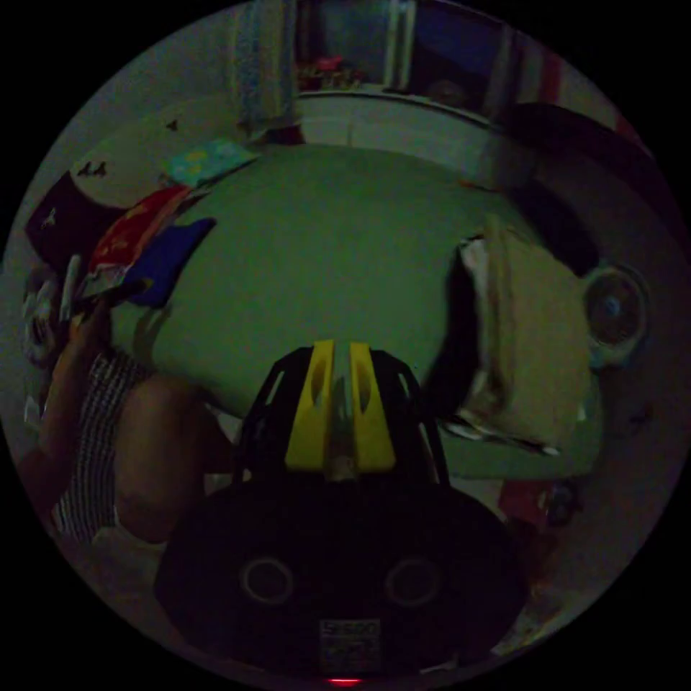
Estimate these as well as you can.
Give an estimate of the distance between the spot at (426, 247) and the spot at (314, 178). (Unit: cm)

71.0 cm.

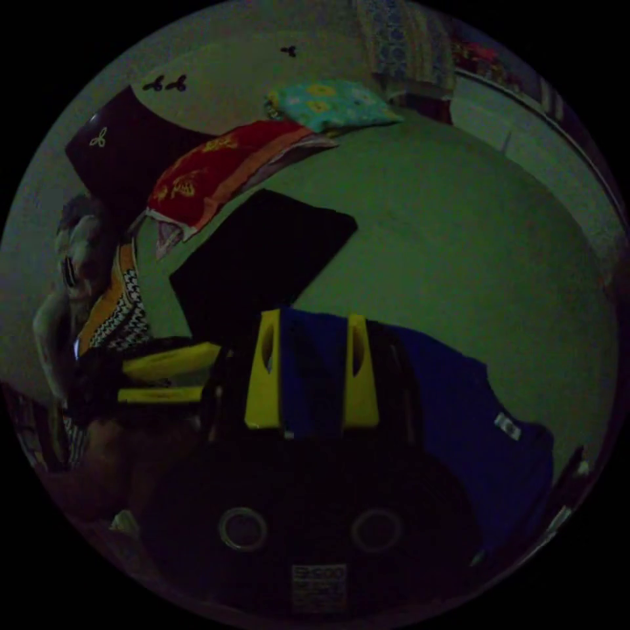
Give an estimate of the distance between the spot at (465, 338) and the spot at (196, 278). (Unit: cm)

58.6 cm.

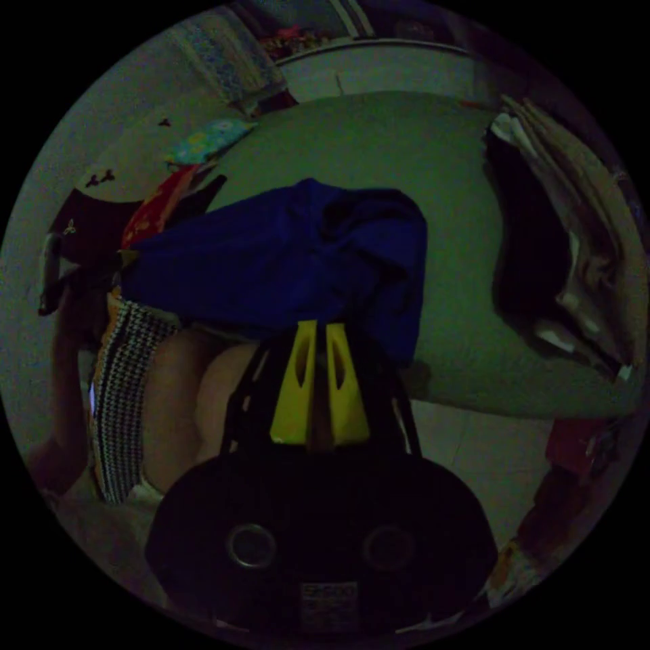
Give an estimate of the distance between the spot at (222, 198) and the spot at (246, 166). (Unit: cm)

19.1 cm.

